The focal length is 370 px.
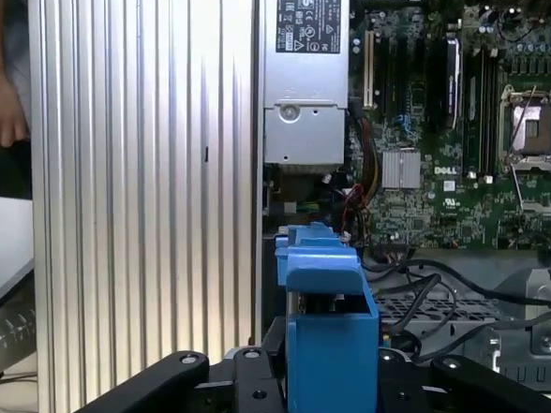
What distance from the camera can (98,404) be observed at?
0.085 meters

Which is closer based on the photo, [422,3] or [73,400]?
[422,3]

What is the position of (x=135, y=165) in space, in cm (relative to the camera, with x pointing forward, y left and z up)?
(45.7, 17.1, 5.0)

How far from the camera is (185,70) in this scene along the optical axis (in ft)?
1.500

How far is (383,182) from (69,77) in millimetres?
399

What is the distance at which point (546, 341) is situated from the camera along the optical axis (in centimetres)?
34.9

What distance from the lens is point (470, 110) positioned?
1.343 feet

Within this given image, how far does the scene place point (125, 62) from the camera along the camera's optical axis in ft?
1.501

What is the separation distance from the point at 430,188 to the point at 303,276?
0.378 m

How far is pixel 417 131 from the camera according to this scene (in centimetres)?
42.6

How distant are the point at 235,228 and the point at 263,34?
23.8cm

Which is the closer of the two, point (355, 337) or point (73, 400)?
point (355, 337)

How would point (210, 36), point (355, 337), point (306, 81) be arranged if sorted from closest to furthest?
point (355, 337) < point (306, 81) < point (210, 36)

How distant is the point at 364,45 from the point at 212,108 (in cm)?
19.2

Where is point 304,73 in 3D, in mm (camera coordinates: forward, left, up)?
(288, -22, 102)

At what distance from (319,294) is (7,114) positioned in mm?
648

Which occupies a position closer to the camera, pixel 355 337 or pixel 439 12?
pixel 355 337

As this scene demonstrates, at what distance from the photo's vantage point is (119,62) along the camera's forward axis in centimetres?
45.7

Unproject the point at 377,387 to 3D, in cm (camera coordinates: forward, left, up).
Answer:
(9.3, -2.6, -4.7)

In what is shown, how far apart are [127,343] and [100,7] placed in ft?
1.362

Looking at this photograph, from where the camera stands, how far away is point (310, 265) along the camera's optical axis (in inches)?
3.77

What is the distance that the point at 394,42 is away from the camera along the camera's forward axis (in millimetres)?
425

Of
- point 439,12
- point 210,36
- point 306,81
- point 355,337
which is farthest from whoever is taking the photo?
point 210,36
